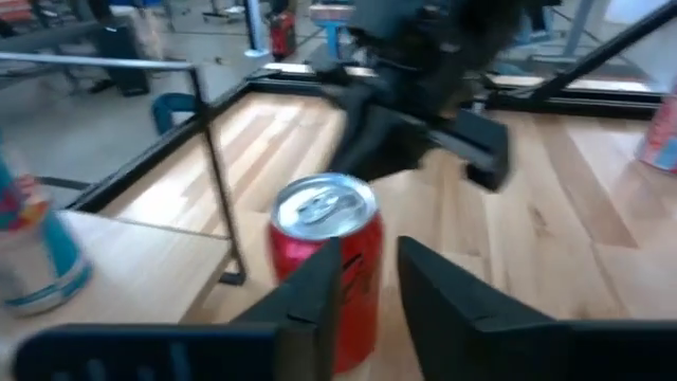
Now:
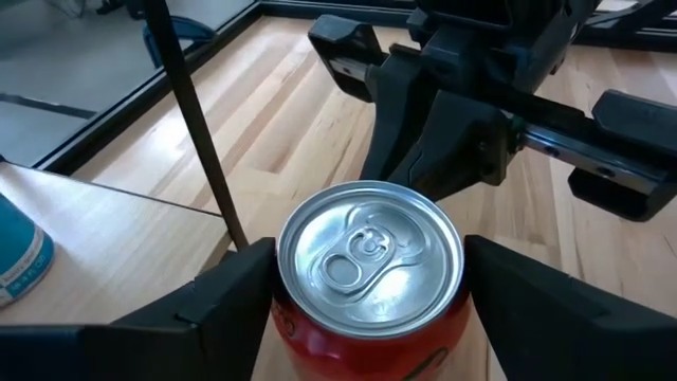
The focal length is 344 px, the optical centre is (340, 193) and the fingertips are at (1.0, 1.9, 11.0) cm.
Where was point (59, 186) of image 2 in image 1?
[91, 221]
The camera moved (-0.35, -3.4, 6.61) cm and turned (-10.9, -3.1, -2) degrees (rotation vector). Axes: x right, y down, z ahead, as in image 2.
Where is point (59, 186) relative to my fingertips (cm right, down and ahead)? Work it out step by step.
Same point in image 1: (91, 221)
Lens distortion: small
Corrected for the turn = (91, 221) rotated by (10.9, 3.1, 2) degrees = (118, 147)
Shift in x = 118 - 59 = 59 px
Pixels from centre = 118 - 340 = -222 px
Depth = (focal length × move right - pixels from centre × move ahead) / shift = (344 × (-0.35) - (-222) × 6.61) / 59 = (-120.4 - (-1467.42)) / 59 = 1347.02 / 59 = 22.8 cm
Right of the camera ≈ -18.9 cm
Down from the camera ≈ -0.5 cm
From the fingertips = (right, down, depth) - fingertips = (-18.9, -0.5, 22.8) - (1.0, 1.9, 11.0) = (-19.9, -2.4, 11.8) cm
If I closed now, would that point be between the fingertips? no
